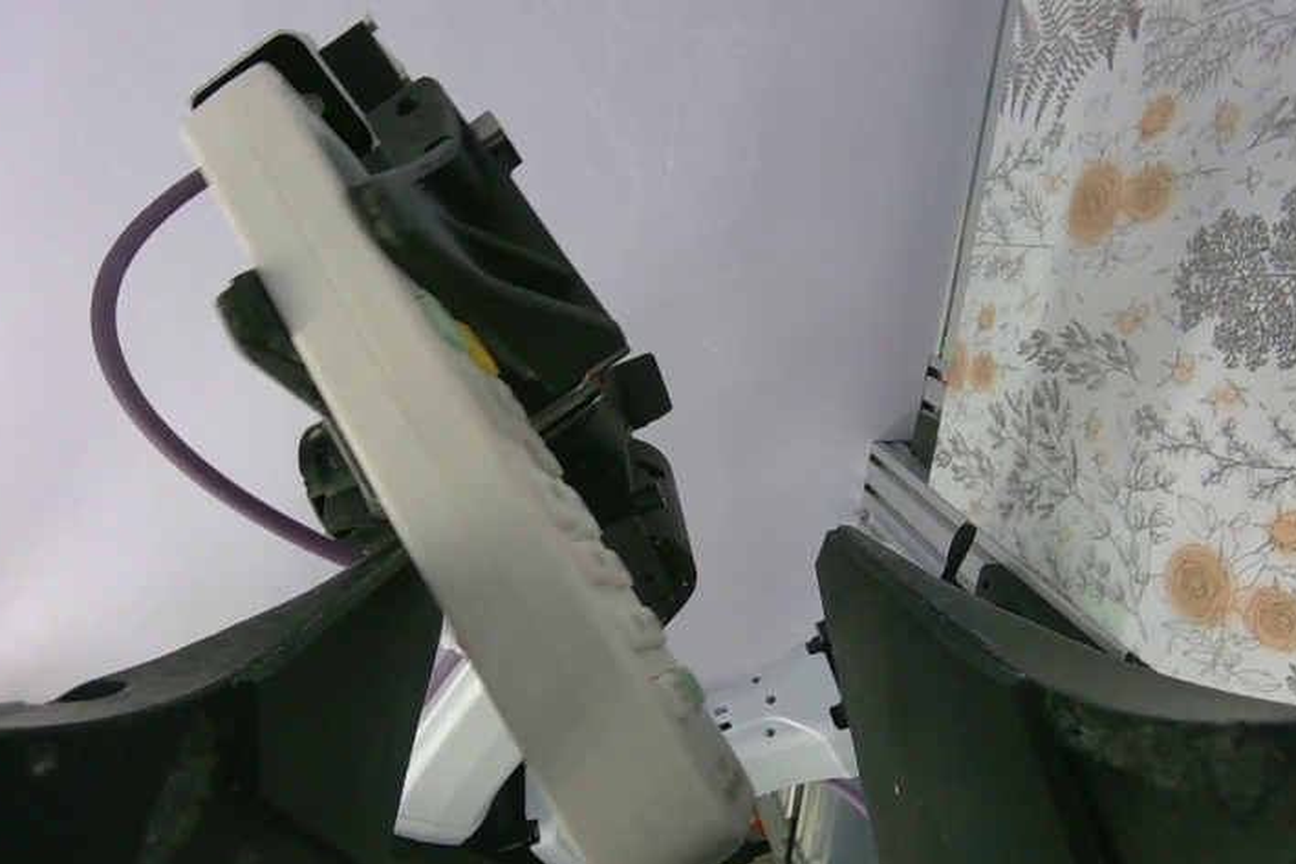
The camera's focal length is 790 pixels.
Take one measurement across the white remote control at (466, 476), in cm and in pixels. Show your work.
Actual span ~ 2.6 cm
Edges: (390, 520), (537, 436)
Apparent span = sqrt((537 - 390)**2 + (520 - 436)**2) = 169 px
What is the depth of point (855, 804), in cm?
77.4
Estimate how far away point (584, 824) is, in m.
0.099
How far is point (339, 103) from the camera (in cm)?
24.1
